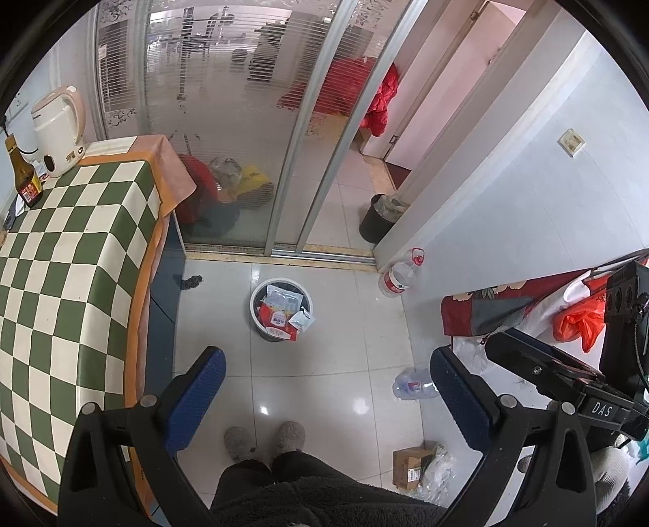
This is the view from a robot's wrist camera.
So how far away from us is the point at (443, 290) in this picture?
It's about 113.4 centimetres away.
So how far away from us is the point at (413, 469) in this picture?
It's about 86.5 centimetres away.
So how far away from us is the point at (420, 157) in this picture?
It's about 217.3 centimetres away.
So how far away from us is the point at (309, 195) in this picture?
It's about 103.0 centimetres away.
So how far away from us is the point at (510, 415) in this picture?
It's about 5.8 centimetres away.
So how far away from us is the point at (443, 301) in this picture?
It's about 101.7 centimetres away.
